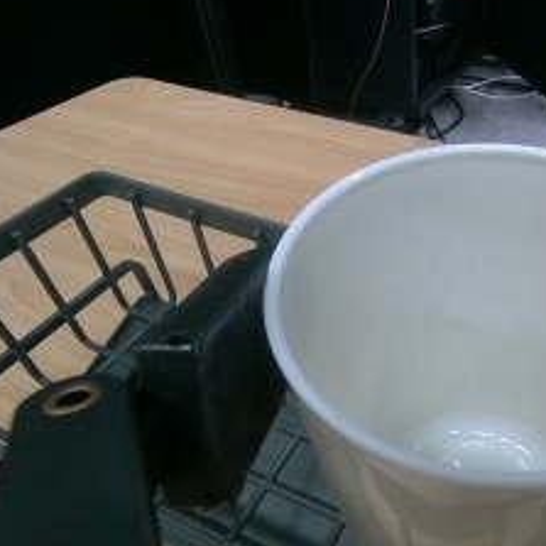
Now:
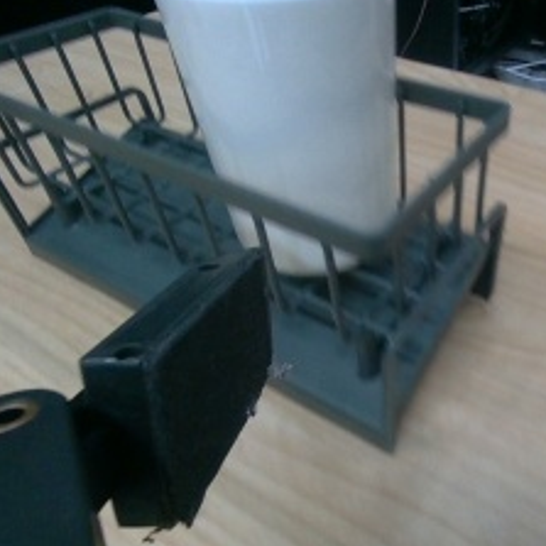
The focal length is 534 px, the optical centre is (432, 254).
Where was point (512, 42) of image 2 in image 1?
[467, 60]
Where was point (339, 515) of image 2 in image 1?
out of view
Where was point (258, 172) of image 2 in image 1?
out of view
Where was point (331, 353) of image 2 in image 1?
out of view
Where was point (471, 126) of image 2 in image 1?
hidden
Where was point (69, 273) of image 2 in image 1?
out of view
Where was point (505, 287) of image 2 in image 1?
out of view
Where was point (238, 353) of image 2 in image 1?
on the gripper
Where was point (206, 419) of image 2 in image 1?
on the gripper
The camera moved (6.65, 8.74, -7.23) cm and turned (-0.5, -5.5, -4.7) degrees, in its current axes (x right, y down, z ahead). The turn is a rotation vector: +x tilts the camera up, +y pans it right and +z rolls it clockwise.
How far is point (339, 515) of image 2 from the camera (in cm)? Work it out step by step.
Same point in image 1: out of view, so can't triangulate
Depth by eye ≈ 18.4 cm
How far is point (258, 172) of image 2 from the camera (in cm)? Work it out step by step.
Same point in image 1: out of view, so can't triangulate
Depth by eye ≈ 17.2 cm
